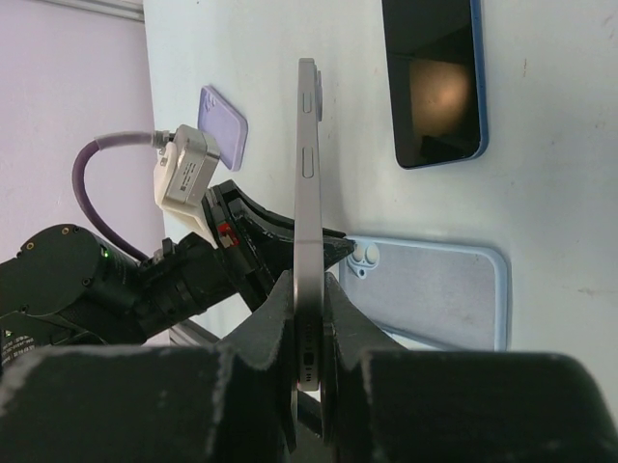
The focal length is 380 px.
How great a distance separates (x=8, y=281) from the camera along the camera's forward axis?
22.0 centimetres

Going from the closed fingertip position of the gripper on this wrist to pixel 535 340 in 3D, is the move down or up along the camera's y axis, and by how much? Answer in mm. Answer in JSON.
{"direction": "down", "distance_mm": 46}

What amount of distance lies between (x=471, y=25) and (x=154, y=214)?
82.2 centimetres

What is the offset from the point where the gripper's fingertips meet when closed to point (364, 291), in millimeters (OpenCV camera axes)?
(47, 35, 189)

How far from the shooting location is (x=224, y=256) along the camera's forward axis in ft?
0.87

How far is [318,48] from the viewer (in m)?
0.36

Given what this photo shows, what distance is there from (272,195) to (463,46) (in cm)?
27.5

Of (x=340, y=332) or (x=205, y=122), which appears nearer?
(x=340, y=332)

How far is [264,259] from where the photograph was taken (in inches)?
11.73

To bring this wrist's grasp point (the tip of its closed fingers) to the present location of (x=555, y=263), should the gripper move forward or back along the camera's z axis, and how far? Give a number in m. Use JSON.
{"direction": "forward", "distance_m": 0.059}

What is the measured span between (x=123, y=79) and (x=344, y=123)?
2.404ft

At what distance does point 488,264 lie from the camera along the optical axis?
0.791 feet

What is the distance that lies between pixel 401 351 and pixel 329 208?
1.104 feet

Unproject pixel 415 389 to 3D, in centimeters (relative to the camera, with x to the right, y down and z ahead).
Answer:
(0.9, 1.3, 3.2)

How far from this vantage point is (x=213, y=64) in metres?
0.56

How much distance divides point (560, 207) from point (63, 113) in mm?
914

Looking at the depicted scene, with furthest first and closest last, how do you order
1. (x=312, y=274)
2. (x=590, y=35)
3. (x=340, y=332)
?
(x=590, y=35)
(x=312, y=274)
(x=340, y=332)

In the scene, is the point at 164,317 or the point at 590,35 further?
the point at 164,317

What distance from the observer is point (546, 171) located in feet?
0.68

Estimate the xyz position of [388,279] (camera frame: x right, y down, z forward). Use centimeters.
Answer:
(6.2, 3.8, 31.4)

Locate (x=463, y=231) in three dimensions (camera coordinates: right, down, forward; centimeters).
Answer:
(10.1, -0.1, 25.4)

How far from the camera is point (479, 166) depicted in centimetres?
23.9

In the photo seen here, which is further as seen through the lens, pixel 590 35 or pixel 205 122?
pixel 205 122

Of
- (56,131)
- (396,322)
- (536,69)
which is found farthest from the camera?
(56,131)

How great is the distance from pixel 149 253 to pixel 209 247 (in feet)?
2.23

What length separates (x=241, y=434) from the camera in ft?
0.12

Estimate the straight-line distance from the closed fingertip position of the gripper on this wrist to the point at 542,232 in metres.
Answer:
0.15
